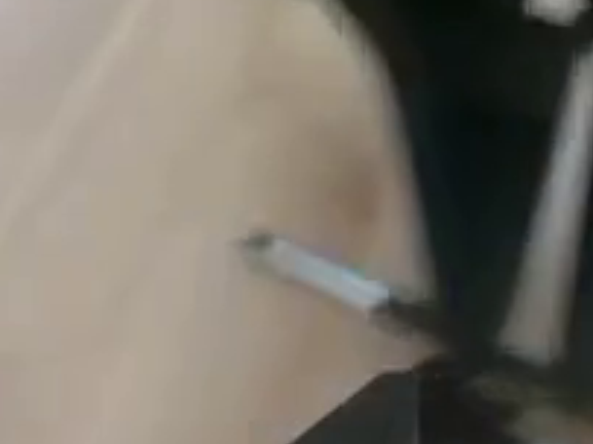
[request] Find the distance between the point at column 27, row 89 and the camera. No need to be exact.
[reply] 27 cm, roughly.
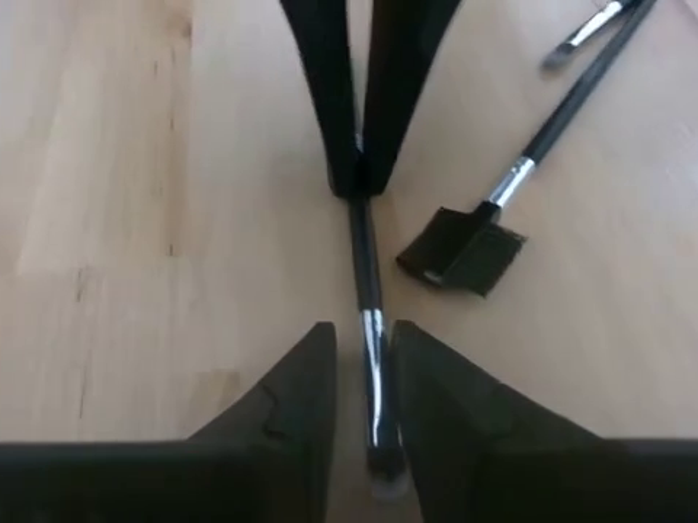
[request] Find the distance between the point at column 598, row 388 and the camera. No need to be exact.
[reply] 10 cm, roughly.
